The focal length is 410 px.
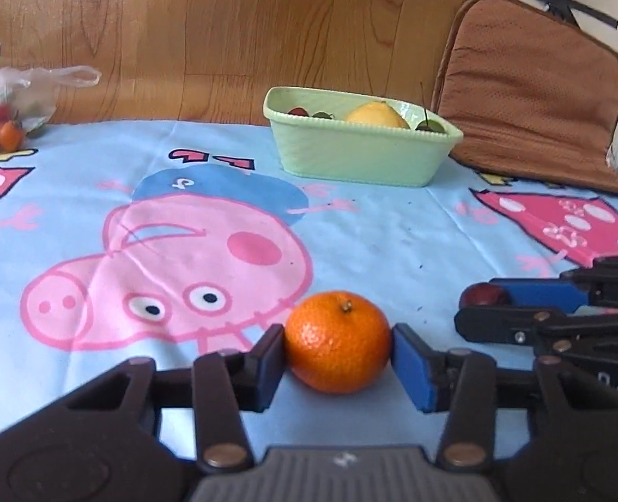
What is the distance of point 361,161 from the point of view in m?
0.323

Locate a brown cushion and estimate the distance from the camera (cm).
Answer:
(531,93), 50.4 cm

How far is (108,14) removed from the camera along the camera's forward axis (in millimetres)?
403

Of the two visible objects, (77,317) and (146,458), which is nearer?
(146,458)

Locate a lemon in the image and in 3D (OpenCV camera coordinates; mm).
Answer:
[377, 116], at (56, -112, 324)

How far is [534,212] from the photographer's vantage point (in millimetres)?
334

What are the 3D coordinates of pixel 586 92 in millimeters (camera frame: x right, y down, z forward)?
(444, -257, 508)

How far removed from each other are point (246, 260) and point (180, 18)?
369 mm

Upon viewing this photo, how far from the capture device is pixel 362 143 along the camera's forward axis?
0.309 m

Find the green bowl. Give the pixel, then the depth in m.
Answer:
(362, 161), 0.323 m

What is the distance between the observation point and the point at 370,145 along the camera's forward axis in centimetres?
31.1

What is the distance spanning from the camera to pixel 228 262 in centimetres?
22.2

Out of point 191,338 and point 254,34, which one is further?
point 254,34

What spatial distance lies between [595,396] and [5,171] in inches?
16.44

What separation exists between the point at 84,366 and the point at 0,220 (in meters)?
0.159

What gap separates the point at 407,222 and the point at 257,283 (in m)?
0.127

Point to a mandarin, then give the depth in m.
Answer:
(338, 343), 0.133 m

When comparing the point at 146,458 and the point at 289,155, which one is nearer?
the point at 146,458

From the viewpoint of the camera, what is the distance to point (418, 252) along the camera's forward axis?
9.95 inches

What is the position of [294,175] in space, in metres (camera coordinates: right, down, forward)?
(-0.013, -0.064, 0.339)

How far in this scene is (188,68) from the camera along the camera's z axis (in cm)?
46.4
